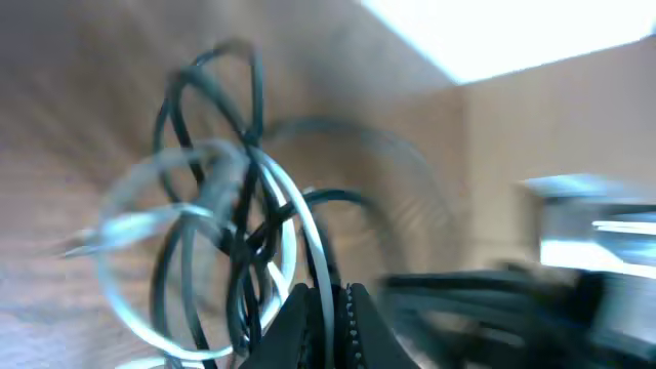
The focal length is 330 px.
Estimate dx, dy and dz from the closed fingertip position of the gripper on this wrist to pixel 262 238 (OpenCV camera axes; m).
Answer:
(-0.032, -0.007, 0.069)

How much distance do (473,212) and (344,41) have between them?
0.59 meters

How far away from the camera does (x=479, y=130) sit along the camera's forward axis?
82.9 cm

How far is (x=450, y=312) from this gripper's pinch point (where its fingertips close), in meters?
0.11

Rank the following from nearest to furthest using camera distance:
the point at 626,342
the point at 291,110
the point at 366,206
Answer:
the point at 626,342 → the point at 291,110 → the point at 366,206

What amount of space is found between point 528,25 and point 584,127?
0.28 m

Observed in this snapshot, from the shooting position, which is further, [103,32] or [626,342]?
[103,32]

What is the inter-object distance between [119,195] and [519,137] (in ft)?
2.68

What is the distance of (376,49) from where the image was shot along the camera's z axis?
49.1cm

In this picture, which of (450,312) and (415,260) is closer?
(450,312)

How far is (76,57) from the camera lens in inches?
7.64

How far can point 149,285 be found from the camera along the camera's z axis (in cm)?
22.1

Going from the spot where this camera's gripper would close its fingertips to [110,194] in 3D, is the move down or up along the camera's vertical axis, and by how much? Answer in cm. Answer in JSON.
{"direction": "up", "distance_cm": 2.8}

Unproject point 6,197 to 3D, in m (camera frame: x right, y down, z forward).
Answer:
(-0.165, 0.006, 0.168)

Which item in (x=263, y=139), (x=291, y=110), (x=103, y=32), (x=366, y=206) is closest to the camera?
(x=103, y=32)

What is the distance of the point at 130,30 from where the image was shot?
21.9 cm

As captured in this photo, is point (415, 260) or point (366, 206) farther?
point (415, 260)

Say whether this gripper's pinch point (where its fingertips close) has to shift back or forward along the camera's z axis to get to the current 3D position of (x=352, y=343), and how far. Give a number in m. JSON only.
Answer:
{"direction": "back", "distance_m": 0.028}

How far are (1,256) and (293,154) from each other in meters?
0.23

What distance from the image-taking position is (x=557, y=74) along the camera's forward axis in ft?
2.40

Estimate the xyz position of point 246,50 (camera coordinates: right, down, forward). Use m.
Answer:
(-0.075, -0.120, 0.296)

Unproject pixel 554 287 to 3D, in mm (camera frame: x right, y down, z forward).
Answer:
(118, 54, 173)

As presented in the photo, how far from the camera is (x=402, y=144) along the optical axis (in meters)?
0.54

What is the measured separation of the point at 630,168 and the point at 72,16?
35.01 inches

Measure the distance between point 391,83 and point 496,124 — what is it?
1.372 feet

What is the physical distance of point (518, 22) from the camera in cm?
57.4

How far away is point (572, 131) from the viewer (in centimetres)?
71.6
